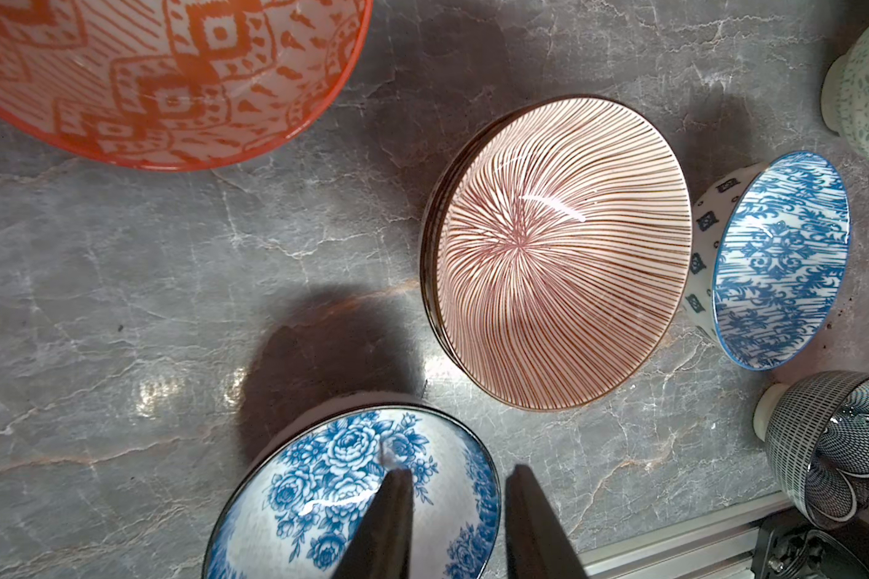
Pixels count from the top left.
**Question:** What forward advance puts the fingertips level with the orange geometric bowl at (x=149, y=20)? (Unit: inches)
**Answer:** Approximately 4.2in

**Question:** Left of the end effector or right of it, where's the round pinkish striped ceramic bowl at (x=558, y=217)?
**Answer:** Right

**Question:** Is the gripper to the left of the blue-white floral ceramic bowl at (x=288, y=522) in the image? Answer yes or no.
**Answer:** No

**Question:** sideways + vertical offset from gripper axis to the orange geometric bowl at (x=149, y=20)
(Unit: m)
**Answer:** 0.111m to the left and 0.091m up

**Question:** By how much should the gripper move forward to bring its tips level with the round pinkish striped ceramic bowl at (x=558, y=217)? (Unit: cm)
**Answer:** Approximately 12.6cm

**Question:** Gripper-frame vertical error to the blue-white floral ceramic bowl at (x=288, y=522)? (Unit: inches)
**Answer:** 4.2in down

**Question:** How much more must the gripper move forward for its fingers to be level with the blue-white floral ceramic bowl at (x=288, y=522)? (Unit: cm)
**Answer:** Approximately 5.8cm

